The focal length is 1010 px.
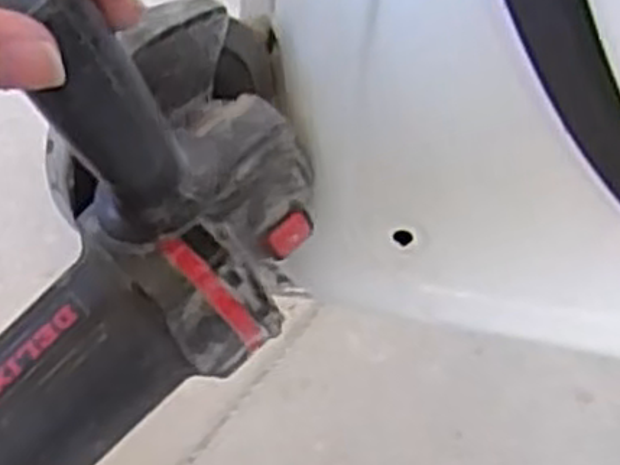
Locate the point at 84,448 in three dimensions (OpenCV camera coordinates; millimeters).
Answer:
(-80, 77, 350)

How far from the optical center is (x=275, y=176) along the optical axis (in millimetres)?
371

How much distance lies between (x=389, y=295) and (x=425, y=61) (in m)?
0.110

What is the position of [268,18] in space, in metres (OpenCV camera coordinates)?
(-0.017, -0.085, 0.413)

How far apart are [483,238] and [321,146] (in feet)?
0.250

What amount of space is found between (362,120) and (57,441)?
0.169m

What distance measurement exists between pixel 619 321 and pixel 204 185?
0.647ft

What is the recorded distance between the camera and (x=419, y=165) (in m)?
0.410

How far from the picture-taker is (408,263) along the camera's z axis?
17.18 inches

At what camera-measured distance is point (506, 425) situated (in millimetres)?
827

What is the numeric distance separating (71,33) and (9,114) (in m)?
0.879

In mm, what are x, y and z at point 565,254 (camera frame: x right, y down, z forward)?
(102, 10, 426)

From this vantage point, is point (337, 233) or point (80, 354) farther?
point (337, 233)

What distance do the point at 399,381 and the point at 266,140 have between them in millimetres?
523

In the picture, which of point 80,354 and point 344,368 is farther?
point 344,368

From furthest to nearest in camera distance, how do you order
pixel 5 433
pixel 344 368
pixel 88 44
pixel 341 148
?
pixel 344 368 → pixel 341 148 → pixel 5 433 → pixel 88 44

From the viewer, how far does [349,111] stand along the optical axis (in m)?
0.402

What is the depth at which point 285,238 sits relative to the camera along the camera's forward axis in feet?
1.262

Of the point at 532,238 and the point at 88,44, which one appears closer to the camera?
the point at 88,44

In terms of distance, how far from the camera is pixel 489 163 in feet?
1.332

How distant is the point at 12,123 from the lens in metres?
1.100

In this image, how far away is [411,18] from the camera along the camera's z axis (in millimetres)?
373

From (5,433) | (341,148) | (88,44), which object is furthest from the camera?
(341,148)
